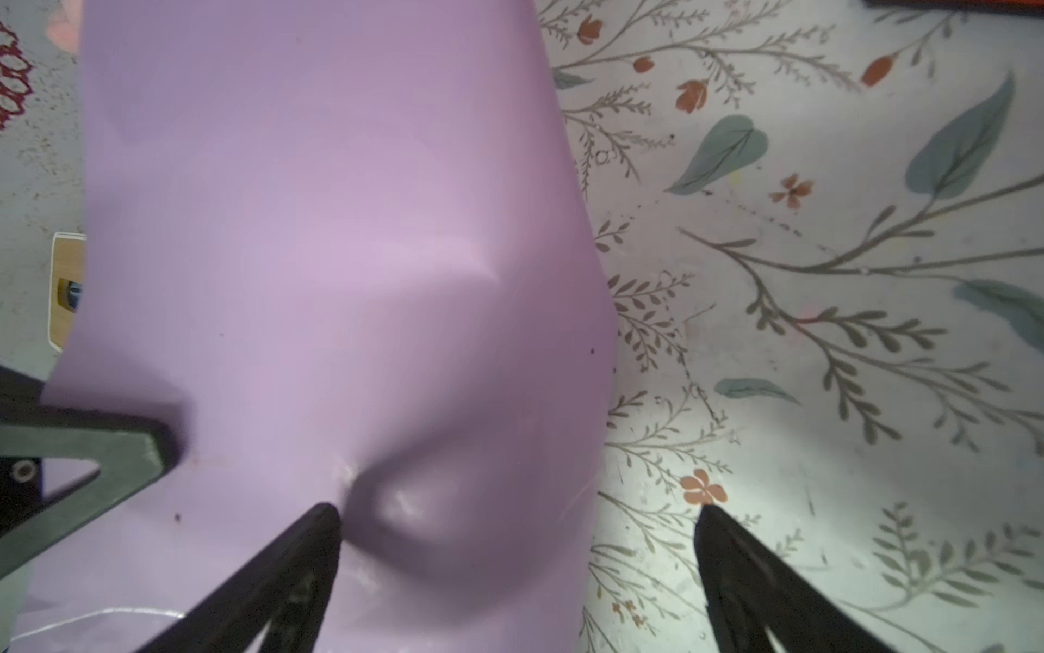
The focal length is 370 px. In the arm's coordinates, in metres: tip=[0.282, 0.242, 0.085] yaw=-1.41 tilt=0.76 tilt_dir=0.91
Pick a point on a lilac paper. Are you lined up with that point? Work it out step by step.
Lilac paper: at (346, 302)
Going straight down, the gripper lands at: (604, 455)
Gap right in the image ≈ -0.034 m
Gap up in the image ≈ 0.054 m
Image right, in the arm's axes = (cos(yaw), sin(yaw)) = (cos(-1.41), sin(-1.41)) = (0.160, -0.987)
Image up, in the arm's axes = (-sin(yaw), cos(yaw)) = (0.987, 0.160)
Move = gap right * image right + gap up * image up = -0.034 * (0.160, -0.987) + 0.054 * (0.987, 0.160) = (0.048, 0.042) m
Target = tip + move = (0.282, 0.242) + (0.048, 0.042) = (0.330, 0.284) m
Distance to move = sqrt(0.048^2 + 0.042^2) = 0.064 m
Lined up (within 0.02 m)? 0.064 >= 0.02, so no
